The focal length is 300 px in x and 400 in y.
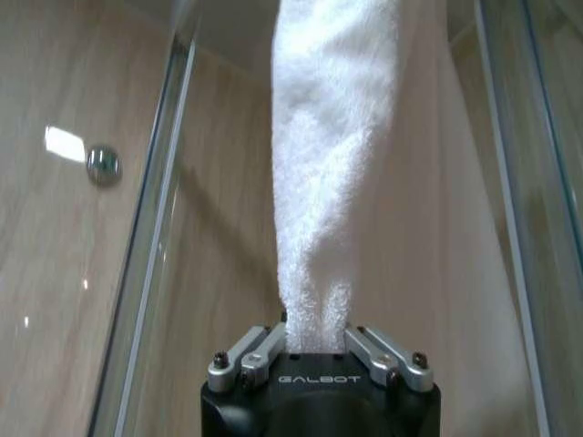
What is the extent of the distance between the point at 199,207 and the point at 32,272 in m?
0.451

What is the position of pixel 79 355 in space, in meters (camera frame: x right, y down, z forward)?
(-0.555, 0.258, 0.769)

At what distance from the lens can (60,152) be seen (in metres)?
0.850

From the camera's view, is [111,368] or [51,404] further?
[51,404]

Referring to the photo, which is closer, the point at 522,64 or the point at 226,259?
the point at 522,64

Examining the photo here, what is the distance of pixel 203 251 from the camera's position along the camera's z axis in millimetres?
985

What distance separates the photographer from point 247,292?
1.024 m

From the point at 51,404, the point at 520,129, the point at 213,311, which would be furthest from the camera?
the point at 213,311

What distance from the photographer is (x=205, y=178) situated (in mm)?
1042

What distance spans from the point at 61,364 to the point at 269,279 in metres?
0.601

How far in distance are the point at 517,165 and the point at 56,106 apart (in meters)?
1.116

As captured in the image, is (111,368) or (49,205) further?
(49,205)

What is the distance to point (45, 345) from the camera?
2.445 ft

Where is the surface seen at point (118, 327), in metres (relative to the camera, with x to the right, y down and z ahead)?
(-0.282, 0.126, 0.478)

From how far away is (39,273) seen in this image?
771 mm

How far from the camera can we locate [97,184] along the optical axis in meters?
0.876

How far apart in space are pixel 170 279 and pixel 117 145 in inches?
13.93

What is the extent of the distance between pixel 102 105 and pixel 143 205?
562 mm

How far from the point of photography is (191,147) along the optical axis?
104.2 centimetres

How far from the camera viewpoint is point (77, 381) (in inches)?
29.66

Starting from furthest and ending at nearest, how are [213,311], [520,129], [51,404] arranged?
1. [213,311]
2. [51,404]
3. [520,129]

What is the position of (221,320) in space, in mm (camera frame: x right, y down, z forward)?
(-233, 237, 964)

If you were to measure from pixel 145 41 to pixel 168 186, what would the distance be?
0.726m
